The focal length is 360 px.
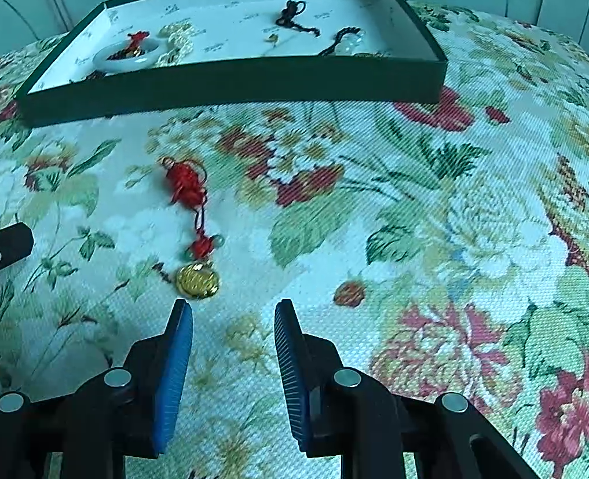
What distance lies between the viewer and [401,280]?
0.522 feet

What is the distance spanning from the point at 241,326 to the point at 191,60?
23.1 cm

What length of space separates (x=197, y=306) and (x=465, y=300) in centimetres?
12.3

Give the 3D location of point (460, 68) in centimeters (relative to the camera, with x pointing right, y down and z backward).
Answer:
(14.9, -14.2, -25.9)

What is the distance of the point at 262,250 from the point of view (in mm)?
168

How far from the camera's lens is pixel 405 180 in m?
0.19

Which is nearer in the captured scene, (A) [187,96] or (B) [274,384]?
(B) [274,384]

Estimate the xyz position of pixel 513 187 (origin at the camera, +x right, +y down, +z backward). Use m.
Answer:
(0.137, -0.029, -0.188)

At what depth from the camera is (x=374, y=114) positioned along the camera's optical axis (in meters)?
0.22

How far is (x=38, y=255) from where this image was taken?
168mm

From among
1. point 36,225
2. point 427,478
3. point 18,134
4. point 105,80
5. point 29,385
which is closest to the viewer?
point 427,478

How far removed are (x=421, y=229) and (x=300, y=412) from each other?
0.408ft

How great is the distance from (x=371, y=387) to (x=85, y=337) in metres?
0.13

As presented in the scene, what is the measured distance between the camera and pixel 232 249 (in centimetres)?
16.9

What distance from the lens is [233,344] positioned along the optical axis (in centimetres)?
14.4

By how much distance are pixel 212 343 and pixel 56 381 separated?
0.08 metres

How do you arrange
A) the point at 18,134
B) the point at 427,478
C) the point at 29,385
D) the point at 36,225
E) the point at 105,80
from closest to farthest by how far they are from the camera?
the point at 427,478 < the point at 29,385 < the point at 36,225 < the point at 105,80 < the point at 18,134

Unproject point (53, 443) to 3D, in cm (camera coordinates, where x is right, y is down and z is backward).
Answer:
(-5.1, 4.7, -5.6)

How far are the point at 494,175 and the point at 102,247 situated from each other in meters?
0.23

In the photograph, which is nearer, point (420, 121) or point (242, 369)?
point (242, 369)

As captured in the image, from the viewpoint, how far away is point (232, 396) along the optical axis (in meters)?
0.13

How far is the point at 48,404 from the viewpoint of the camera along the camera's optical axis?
63mm

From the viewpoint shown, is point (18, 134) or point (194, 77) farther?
point (18, 134)
